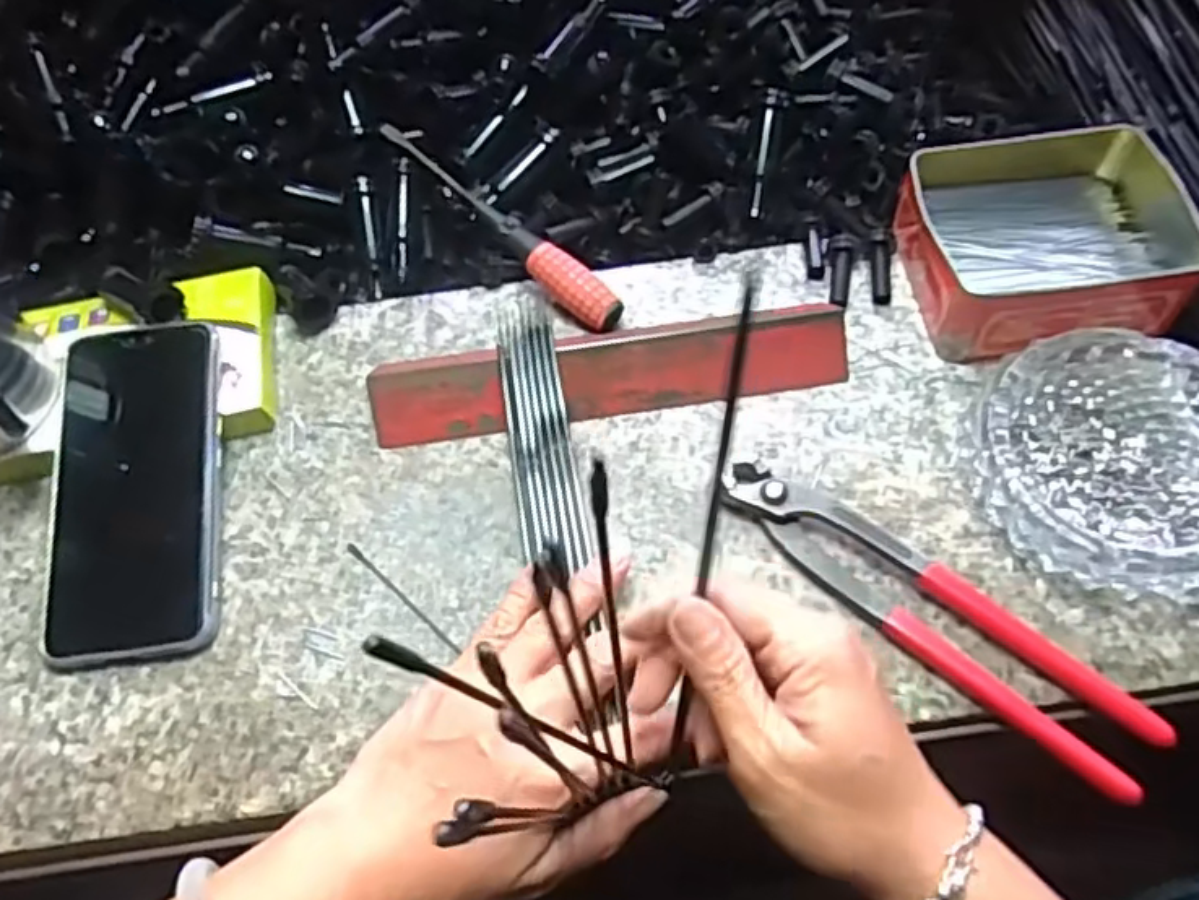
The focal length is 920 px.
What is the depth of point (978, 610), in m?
0.377
